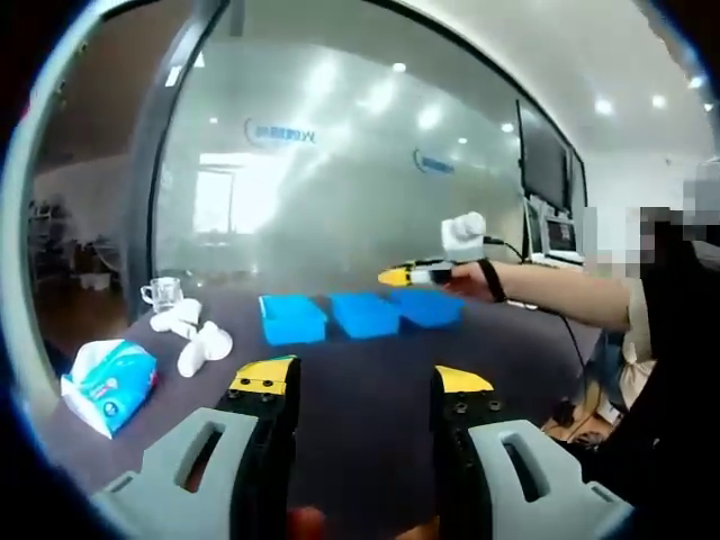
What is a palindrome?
A palindrome is a word or phrase that reads the same forwards and backwards.
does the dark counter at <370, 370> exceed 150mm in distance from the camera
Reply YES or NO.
YES.
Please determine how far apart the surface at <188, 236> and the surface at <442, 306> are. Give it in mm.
Around 739mm.
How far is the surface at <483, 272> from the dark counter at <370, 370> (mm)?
Around 227mm.
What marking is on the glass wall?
The glass wall has blue lettering with a curved logo that appears reversed.
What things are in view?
Blue bins, a glass mug, a blue and white packet, white objects, grippers, a person's arm
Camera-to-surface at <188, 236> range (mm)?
Around 570mm.
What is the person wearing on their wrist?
A black band
